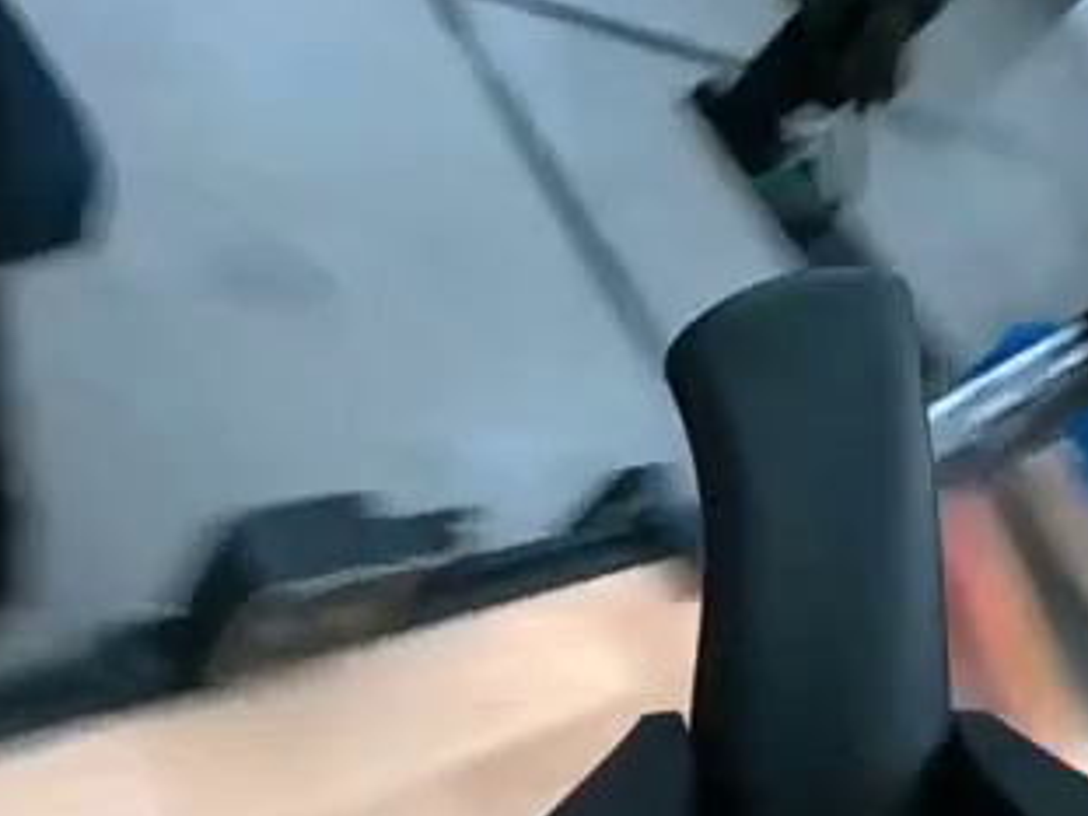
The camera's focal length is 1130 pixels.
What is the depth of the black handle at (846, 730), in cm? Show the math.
Actual span ≈ 2.1 cm
Edge pixels: (693, 739), (944, 725)
Span in the image = √((944 - 693)² + (739 - 725)²) = 251 px
Depth = focal length × actual span / span in the image = 1130 × 2.1 / 251 = 9.5 cm
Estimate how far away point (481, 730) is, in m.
0.345
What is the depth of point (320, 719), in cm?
31.3
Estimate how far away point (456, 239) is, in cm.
195.7
